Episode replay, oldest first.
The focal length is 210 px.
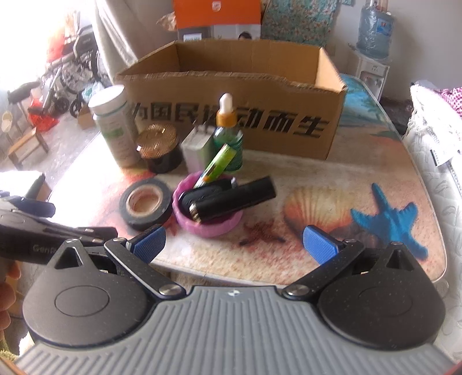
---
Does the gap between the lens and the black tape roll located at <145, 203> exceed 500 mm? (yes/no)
No
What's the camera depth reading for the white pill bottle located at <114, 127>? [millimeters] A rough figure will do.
About 245 mm
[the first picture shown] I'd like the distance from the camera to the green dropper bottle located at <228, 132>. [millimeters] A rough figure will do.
About 239 mm
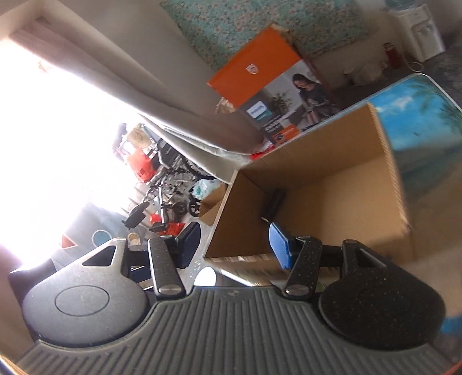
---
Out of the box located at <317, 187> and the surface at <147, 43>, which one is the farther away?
The surface at <147, 43>
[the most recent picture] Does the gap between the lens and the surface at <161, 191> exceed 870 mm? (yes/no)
Yes
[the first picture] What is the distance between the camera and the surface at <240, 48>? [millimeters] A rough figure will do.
About 392 mm
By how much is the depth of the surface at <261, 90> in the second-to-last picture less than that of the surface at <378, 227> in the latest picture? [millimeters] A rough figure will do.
37 mm
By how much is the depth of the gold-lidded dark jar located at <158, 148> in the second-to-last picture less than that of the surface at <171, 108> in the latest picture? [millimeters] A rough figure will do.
1110 mm
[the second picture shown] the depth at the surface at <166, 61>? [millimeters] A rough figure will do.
About 1376 mm
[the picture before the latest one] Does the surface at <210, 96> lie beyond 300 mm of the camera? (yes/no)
No
